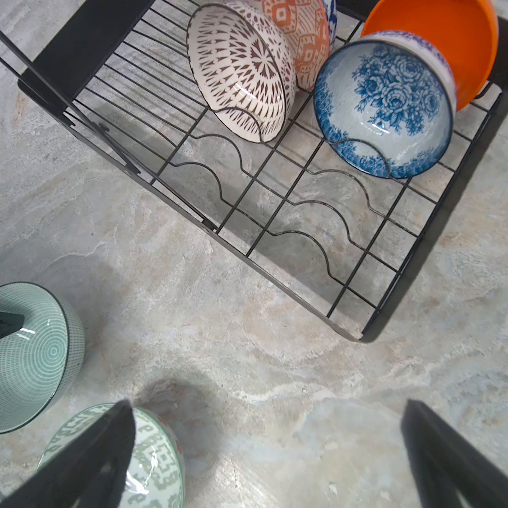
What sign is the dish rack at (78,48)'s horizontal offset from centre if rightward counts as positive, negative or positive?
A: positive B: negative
B
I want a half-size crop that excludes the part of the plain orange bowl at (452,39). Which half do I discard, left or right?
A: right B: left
A
